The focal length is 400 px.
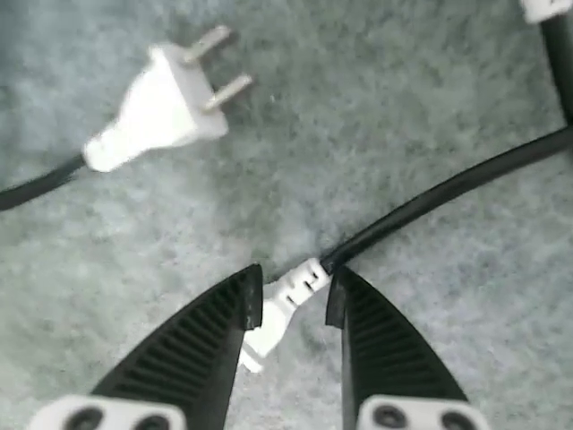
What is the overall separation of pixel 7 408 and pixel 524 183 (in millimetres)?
204

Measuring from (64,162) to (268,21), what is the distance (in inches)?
2.81

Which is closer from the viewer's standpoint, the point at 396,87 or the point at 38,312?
the point at 396,87

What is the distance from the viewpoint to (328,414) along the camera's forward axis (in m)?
0.150

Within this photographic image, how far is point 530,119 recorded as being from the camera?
107 millimetres

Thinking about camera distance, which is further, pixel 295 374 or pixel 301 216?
pixel 295 374

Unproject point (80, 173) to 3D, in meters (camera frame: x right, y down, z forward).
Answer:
(-0.064, -0.012, 0.120)

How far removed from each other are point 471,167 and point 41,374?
0.543 feet

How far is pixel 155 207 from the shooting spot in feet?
0.401

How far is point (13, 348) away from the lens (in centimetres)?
14.7

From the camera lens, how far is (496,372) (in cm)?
13.8

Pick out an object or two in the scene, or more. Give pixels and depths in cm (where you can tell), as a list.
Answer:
- bigger two-prong plug [162, 107]: 9.9 cm
- small white plug [282, 309]: 12.5 cm
- black plug cord [448, 188]

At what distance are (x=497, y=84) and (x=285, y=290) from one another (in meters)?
0.082

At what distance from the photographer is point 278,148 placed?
0.373 feet

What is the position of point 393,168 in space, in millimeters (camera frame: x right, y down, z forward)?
(28, -13, 114)

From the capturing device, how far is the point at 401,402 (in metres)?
0.077

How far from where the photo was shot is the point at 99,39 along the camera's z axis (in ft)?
0.348

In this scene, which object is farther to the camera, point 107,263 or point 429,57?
point 107,263
